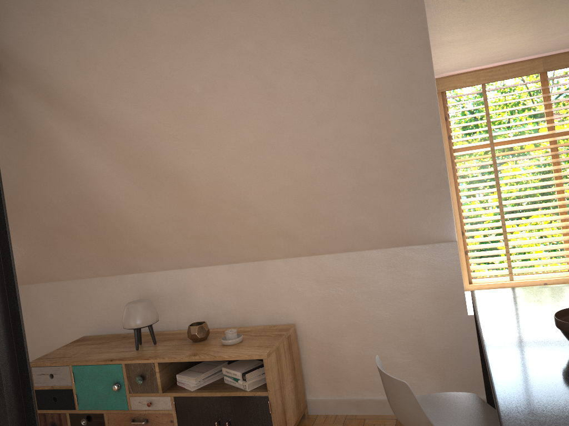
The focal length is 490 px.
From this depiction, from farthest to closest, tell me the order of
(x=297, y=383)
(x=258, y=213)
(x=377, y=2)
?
(x=297, y=383)
(x=258, y=213)
(x=377, y=2)

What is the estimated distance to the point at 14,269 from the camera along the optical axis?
2.08 m

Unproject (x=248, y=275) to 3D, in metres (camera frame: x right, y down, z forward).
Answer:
(-0.26, 0.59, 3.47)

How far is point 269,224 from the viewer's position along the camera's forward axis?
10.0 ft

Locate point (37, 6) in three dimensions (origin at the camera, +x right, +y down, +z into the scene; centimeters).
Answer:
(-97, -73, 193)

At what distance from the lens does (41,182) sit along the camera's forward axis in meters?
2.89

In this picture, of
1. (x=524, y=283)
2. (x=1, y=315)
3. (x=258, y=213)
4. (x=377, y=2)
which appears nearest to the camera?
(x=377, y=2)

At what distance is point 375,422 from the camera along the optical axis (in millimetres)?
3121

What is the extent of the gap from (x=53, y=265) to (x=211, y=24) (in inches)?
104

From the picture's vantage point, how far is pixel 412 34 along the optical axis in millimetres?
1896

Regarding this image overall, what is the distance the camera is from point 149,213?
306 centimetres

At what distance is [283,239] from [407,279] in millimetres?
829

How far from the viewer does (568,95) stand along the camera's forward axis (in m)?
3.39

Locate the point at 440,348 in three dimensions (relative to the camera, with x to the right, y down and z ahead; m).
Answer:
(0.98, 0.98, 3.09)

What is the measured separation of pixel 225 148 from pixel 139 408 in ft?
5.88

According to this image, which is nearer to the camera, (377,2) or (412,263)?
(377,2)

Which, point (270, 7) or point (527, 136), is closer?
point (270, 7)

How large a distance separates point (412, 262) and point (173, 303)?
1.77 meters

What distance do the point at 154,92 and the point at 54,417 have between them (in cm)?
243

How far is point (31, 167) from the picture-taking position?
109 inches

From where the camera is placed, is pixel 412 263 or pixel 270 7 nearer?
pixel 270 7

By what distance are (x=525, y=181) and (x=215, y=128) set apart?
7.69 ft

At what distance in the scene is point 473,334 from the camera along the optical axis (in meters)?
3.03
